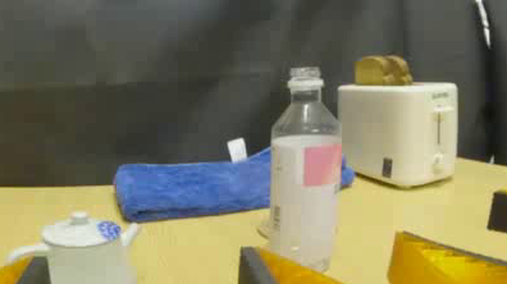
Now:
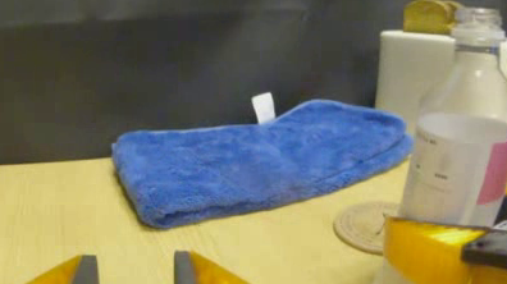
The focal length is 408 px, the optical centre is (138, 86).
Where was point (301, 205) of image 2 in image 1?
[242, 214]
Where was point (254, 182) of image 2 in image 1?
[208, 196]
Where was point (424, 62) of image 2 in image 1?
[374, 110]
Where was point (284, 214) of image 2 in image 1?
[228, 220]
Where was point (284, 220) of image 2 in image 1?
[227, 224]
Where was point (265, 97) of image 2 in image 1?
[238, 142]
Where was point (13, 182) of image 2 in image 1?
[41, 197]
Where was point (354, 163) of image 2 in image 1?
hidden
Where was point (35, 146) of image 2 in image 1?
[60, 174]
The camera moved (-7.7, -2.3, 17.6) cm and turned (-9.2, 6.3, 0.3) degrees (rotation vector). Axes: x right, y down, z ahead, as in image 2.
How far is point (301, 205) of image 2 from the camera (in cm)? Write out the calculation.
Match in image 1: (242, 214)
Lens distortion: too large to triangulate
Depth ≈ 36.7 cm
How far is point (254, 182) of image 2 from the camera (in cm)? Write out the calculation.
Match in image 1: (208, 196)
Lens distortion: too large to triangulate
Depth ≈ 37.8 cm
